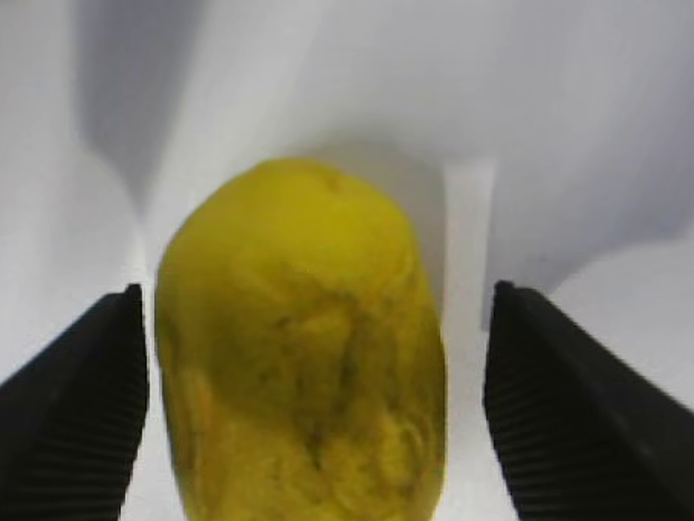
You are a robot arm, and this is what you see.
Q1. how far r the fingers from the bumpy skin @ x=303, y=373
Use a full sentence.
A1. The Euclidean distance from the gripper fingertips to the bumpy skin @ x=303, y=373 is 15 mm.

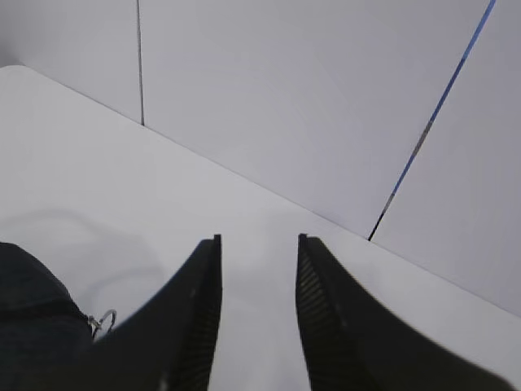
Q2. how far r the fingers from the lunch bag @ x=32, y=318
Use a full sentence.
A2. The Euclidean distance from the gripper fingertips to the lunch bag @ x=32, y=318 is 172 mm.

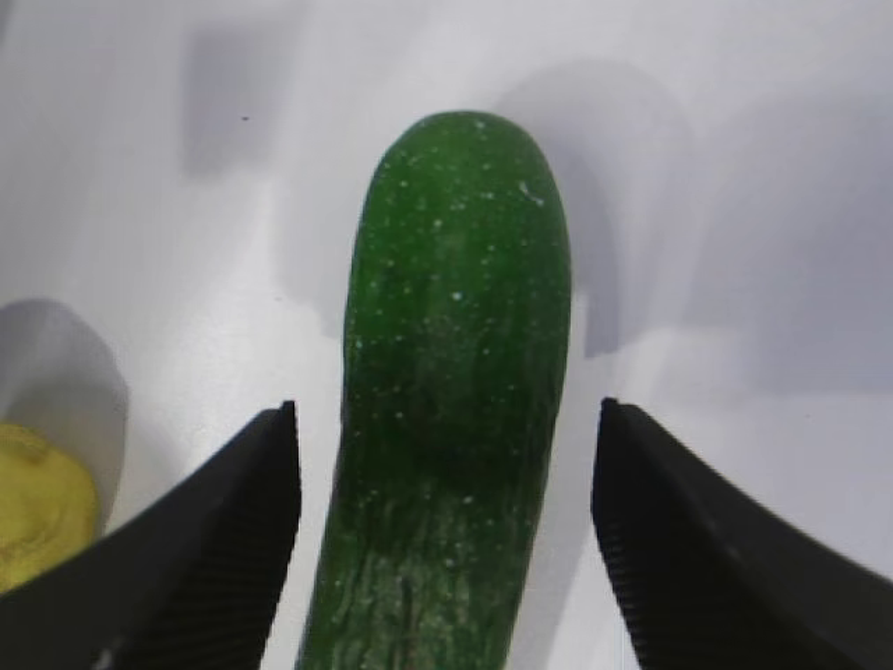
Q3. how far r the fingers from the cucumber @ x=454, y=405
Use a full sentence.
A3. The Euclidean distance from the gripper fingertips to the cucumber @ x=454, y=405 is 10 mm.

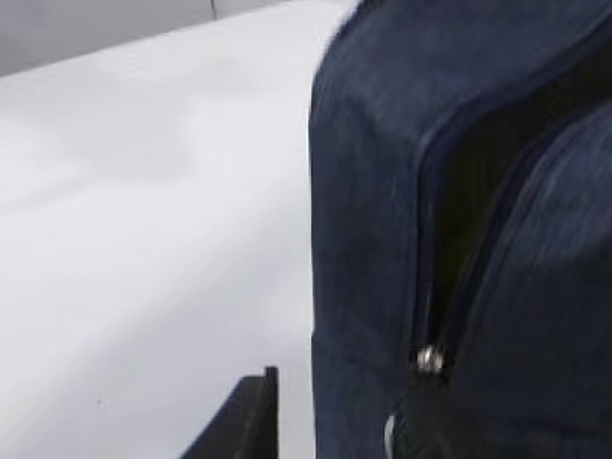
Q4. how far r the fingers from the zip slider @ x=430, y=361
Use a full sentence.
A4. The Euclidean distance from the gripper fingertips to the zip slider @ x=430, y=361 is 77 mm.

